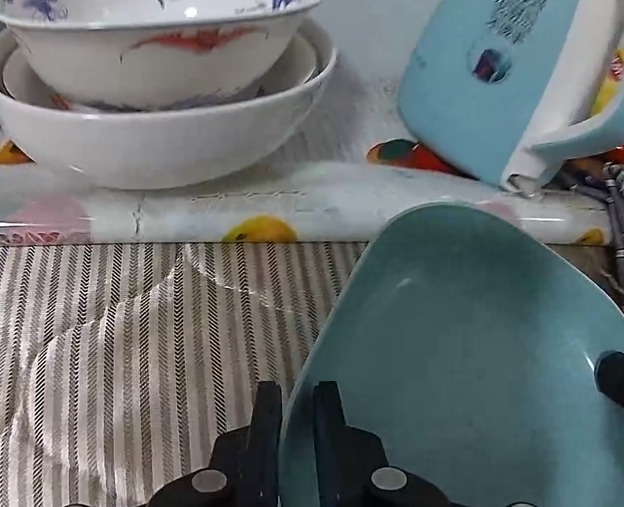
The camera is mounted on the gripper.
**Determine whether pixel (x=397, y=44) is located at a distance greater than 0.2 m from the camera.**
Yep.

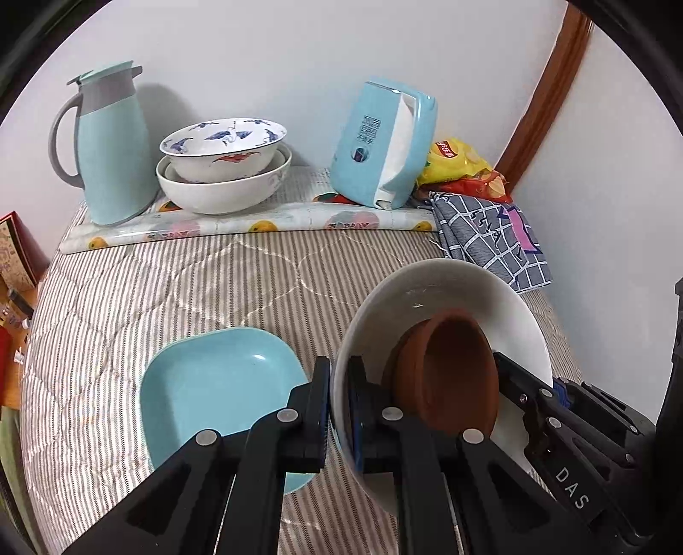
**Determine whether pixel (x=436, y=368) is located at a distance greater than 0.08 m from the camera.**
Yep.

